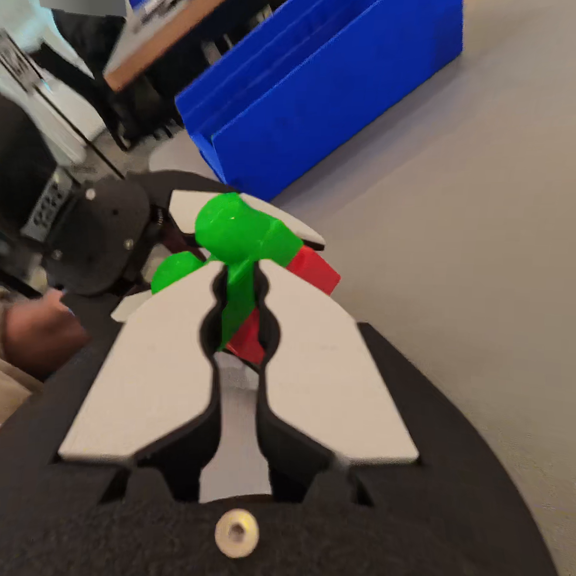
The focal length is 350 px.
From where this photo was taken, how far away is the spot at column 556, row 332 (cm)? Roughly is fine. Format: JSON
=> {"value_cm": 21}
the spot at column 382, row 115 vs the spot at column 57, row 459, which is further away
Format: JSON
=> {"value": "spot at column 382, row 115"}
In terms of depth, which comes first from the camera: the spot at column 402, row 221 or the spot at column 177, row 161? Format: JSON
=> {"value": "spot at column 402, row 221"}
Depth ordering question: the spot at column 290, row 193 in front of the spot at column 28, row 297 relative to the camera? Format: JSON
=> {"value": true}
